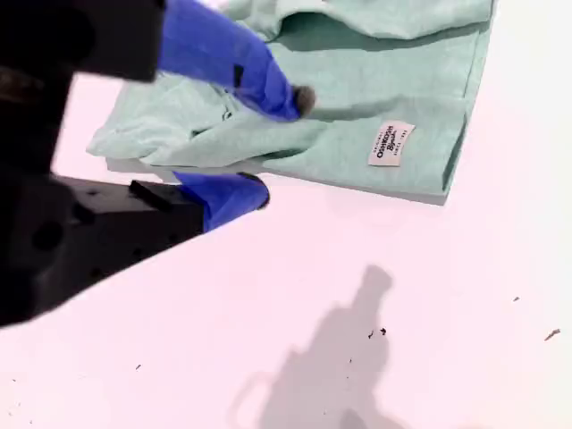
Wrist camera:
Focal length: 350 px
the point at <491, 23> distance from viewpoint (centimetres) = 18
the point at <452, 22> to the point at <491, 23> dist (centimetres) = 2
depth at the point at <452, 22> (centimetres) = 19
